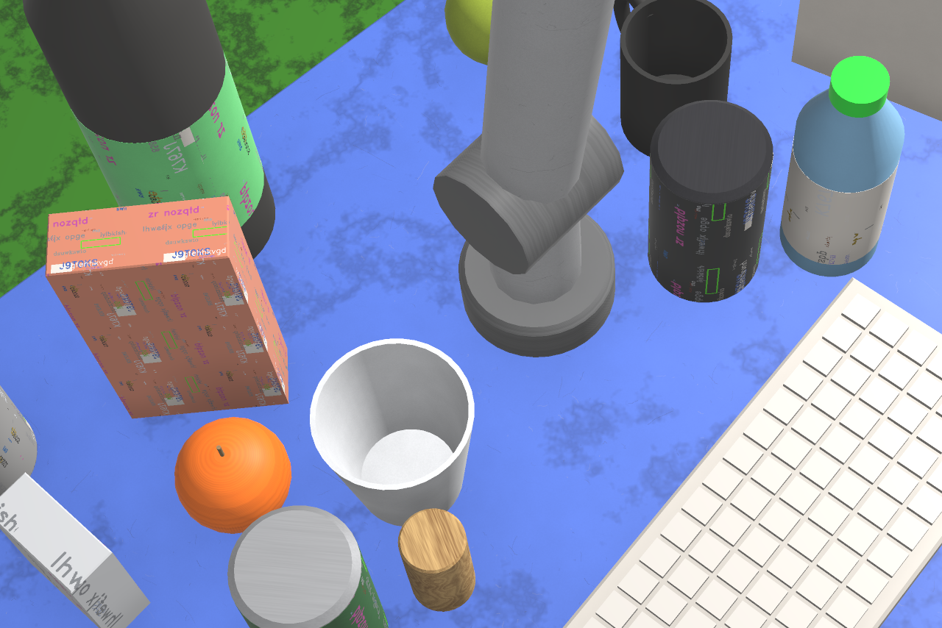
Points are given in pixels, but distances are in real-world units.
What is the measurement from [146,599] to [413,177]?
0.308 m

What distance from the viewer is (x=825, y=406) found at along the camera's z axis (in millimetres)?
994

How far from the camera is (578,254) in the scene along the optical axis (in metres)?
1.000

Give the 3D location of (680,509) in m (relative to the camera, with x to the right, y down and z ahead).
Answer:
(0.115, 0.108, 0.975)

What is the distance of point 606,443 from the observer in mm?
1012

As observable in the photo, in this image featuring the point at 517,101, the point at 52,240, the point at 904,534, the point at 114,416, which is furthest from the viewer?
the point at 114,416

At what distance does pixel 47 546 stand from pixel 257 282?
7.00 inches

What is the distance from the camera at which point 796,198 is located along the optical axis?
39.37 inches

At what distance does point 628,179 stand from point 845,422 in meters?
0.209

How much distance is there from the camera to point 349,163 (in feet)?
3.648

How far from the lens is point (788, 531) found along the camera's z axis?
3.156 feet

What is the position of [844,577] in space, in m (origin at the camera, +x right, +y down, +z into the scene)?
(0.199, 0.141, 0.948)

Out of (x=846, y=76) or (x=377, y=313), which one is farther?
(x=377, y=313)

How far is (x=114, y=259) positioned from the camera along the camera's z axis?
886 millimetres

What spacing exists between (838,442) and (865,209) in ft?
0.426

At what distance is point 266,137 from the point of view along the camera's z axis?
1.126 m

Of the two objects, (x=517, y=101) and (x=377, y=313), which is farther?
(x=377, y=313)

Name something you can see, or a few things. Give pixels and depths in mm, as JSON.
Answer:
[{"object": "bottle", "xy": [842, 170], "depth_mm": 949}]
